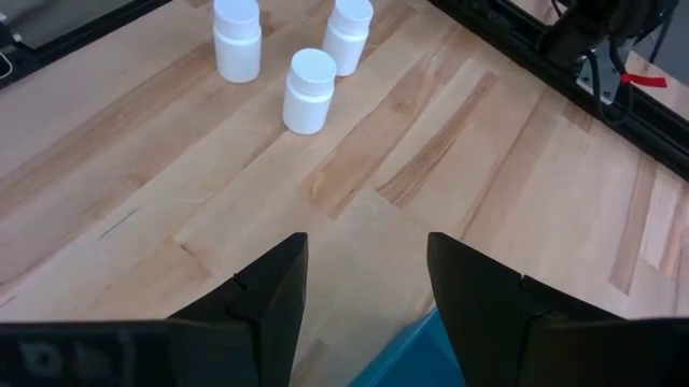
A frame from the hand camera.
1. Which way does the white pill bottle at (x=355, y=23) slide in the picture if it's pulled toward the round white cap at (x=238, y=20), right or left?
Left
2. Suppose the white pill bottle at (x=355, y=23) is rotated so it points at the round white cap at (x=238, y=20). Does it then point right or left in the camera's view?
Left
